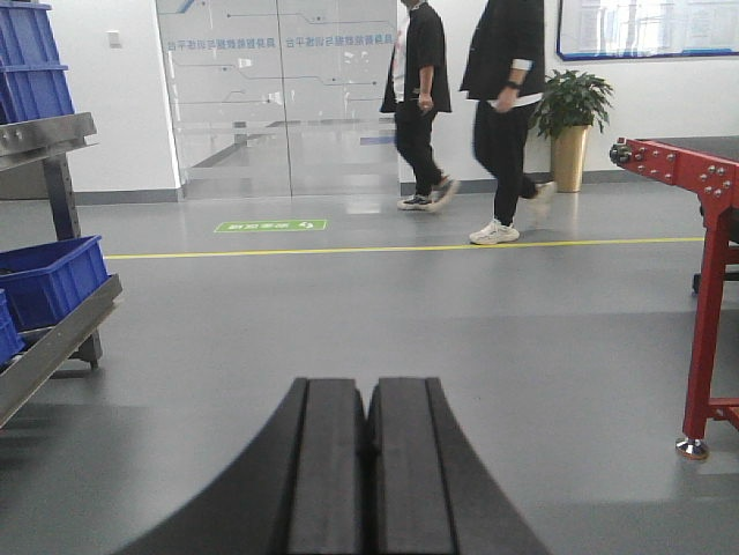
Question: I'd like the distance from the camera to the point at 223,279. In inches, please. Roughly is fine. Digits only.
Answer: 114

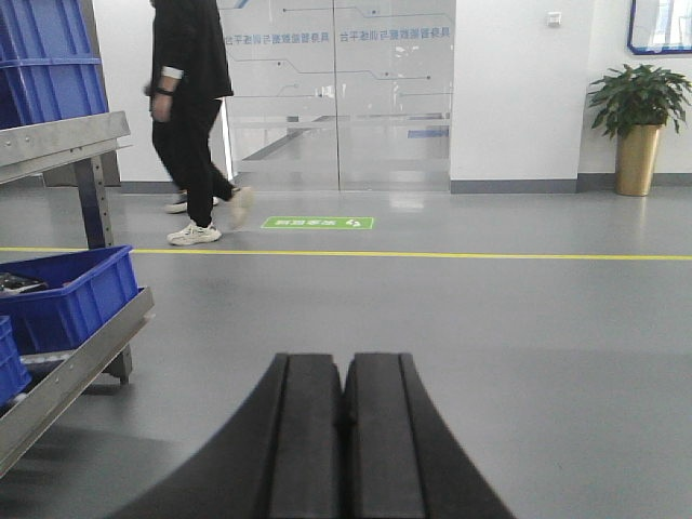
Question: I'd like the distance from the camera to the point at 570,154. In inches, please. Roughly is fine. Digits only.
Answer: 158

